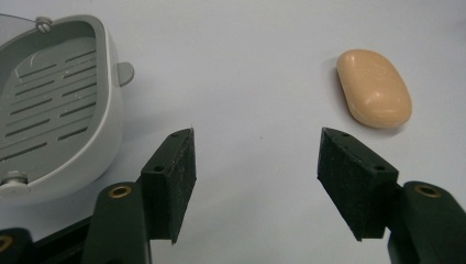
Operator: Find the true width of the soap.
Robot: 2.1 in
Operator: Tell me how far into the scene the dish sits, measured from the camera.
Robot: 5.7 in
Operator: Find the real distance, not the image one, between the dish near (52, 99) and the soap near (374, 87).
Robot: 9.4 in
